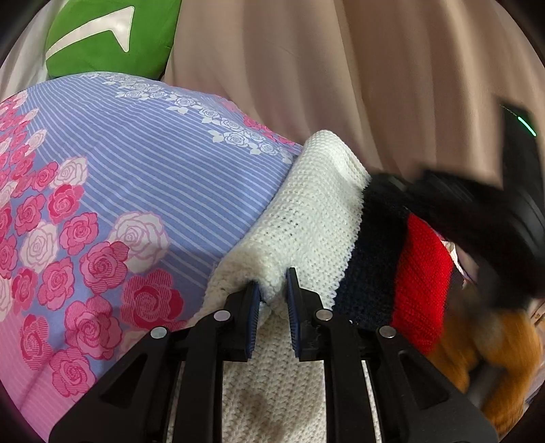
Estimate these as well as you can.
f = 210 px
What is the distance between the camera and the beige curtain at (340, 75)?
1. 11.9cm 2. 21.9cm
2.

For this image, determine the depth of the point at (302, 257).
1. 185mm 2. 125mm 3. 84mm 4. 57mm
2.

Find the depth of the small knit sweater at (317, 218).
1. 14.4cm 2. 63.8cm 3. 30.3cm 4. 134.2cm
1.

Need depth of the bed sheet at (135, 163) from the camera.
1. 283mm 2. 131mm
2.

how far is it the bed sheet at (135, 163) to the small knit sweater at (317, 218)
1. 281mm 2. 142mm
2.

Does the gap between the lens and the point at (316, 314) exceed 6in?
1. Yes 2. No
2.

